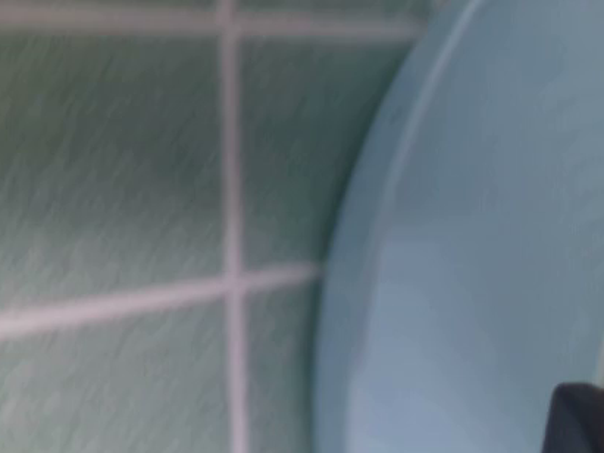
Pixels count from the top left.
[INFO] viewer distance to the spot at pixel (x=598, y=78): 21.0cm
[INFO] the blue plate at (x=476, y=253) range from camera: 18.9cm
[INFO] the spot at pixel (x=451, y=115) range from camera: 18.3cm
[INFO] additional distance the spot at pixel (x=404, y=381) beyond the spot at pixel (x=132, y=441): 3.1cm
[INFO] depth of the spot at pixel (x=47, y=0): 13.6cm
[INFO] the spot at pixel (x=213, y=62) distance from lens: 15.5cm
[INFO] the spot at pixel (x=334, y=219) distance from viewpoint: 17.2cm
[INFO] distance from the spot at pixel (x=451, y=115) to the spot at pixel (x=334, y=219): 3.4cm
